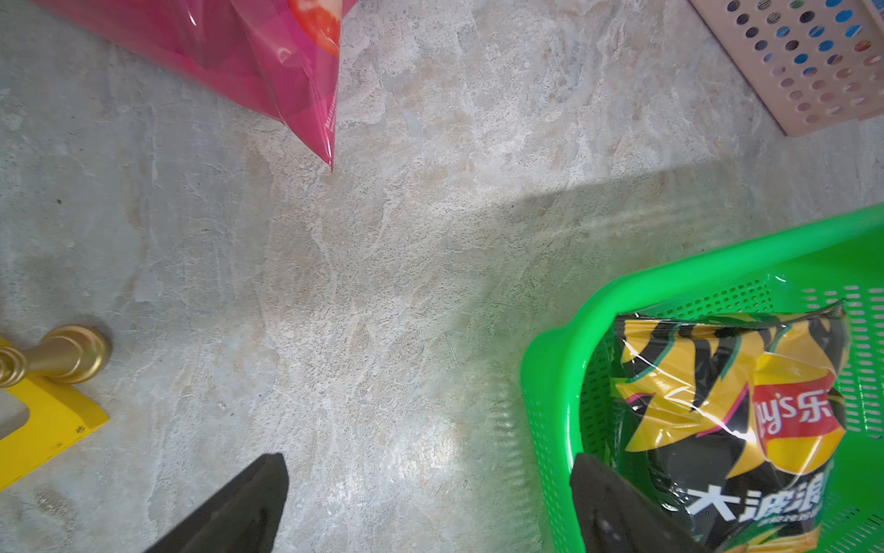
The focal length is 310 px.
<question>Which side of centre would the brass-coloured turned knob seen at x=72, y=352 appear on in a copy of this photo wrongly mirrored left-to-right twice, left or right?</question>
<answer>left</answer>
<question>To slide the brass-coloured turned knob seen at x=72, y=352 toward the centre of the photo, which side of it should you push on, left or right?</question>
<answer>left</answer>
